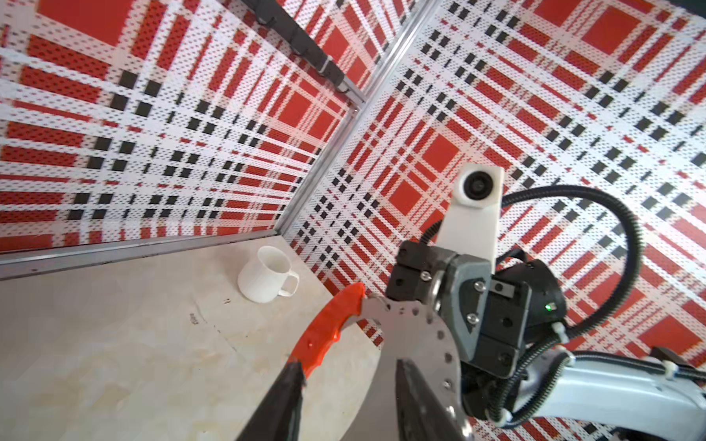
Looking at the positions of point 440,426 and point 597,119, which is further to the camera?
point 597,119

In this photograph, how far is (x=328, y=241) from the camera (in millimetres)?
842

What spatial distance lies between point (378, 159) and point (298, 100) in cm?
27.2

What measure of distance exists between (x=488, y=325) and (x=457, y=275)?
3.06 inches

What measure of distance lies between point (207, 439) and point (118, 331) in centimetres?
19.0

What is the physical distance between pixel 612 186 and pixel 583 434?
52.8cm

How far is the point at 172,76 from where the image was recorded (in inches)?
15.18

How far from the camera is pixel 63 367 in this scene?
12.16 inches

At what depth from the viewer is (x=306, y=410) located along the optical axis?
45.9 cm

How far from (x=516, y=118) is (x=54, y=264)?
0.908 metres

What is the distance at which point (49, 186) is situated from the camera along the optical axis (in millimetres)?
370

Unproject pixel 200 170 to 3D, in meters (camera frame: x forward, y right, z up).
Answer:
(0.541, -0.312, 0.096)

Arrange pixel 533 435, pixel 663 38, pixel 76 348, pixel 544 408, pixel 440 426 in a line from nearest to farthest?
1. pixel 440 426
2. pixel 544 408
3. pixel 76 348
4. pixel 663 38
5. pixel 533 435

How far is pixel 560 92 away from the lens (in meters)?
0.594

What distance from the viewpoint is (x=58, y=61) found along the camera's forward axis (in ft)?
0.967

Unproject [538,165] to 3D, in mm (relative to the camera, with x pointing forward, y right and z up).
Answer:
(616, 425, 117)

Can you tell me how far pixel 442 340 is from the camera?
0.133 metres

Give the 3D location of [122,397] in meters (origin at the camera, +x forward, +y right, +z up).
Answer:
(0.322, -0.286, -0.206)

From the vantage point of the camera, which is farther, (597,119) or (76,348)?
(597,119)

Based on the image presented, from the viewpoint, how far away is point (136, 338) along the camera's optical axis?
37.8cm

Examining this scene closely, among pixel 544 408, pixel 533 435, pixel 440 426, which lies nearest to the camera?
pixel 440 426

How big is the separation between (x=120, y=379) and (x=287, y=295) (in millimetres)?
325

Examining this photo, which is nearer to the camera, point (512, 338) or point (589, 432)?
point (512, 338)
